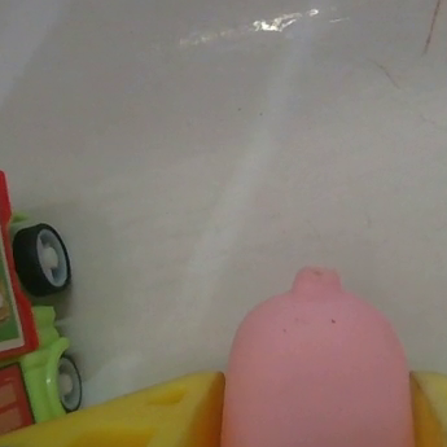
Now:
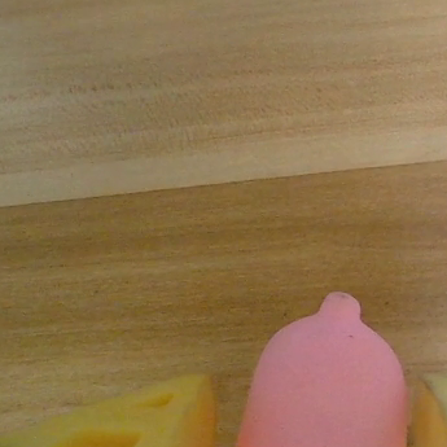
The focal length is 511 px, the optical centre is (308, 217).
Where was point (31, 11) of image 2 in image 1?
out of view
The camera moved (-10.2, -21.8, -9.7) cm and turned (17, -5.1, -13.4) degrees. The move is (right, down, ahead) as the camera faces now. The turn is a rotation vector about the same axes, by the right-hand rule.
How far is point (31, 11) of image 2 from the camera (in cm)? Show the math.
Same point in image 1: out of view, so can't triangulate
Depth ≈ 15.5 cm
